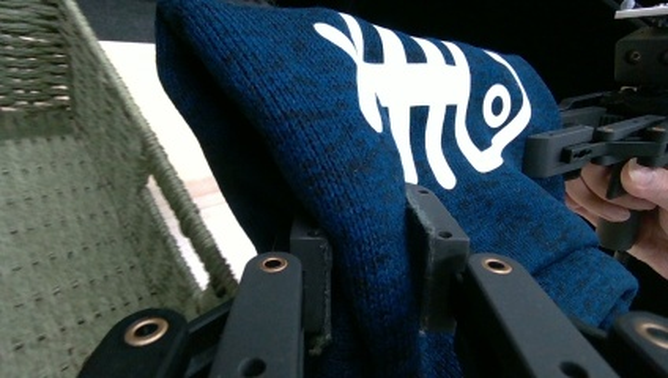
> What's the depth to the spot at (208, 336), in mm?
about 67 millimeters
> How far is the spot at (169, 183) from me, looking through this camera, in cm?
about 17.7 centimeters
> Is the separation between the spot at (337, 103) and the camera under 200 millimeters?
yep
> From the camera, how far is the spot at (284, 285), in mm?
about 63 millimeters
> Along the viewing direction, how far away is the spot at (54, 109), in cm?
about 29.2 centimeters
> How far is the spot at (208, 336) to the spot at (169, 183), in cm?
about 13.0 centimeters
